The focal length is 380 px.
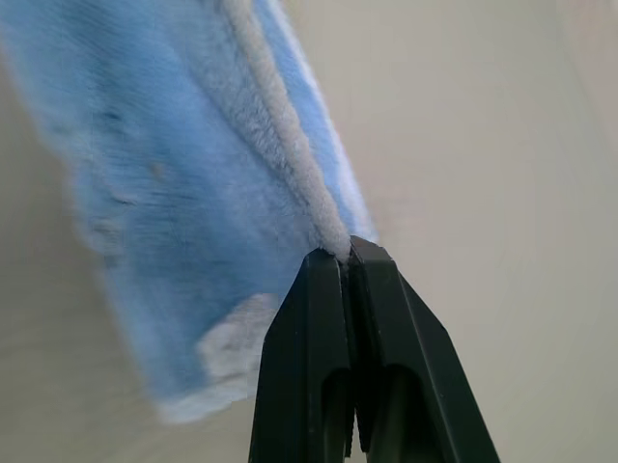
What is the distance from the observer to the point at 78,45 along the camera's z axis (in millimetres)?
115

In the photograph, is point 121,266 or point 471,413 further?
point 121,266

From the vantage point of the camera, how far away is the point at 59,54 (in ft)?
0.37

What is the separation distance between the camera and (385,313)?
65 mm

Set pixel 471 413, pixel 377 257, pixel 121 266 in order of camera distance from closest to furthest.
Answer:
pixel 471 413 → pixel 377 257 → pixel 121 266

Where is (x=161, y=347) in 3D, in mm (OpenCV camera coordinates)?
(-39, 32, 106)

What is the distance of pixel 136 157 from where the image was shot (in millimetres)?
115

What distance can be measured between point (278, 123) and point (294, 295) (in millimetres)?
51

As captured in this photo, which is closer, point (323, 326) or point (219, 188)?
point (323, 326)

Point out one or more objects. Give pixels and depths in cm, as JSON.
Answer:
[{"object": "towel", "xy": [194, 194], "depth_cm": 11.6}]

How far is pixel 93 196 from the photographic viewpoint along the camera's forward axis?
0.11 m

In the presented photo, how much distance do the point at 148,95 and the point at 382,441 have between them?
11.3 cm

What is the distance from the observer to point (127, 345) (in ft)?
0.35

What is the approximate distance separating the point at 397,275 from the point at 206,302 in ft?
0.20

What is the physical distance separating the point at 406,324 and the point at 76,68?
11.8 centimetres

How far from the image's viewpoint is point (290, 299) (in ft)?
0.24

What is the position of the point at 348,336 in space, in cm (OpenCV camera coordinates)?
(0.8, 1.9, 6.9)

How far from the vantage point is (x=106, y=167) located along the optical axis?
0.364 ft
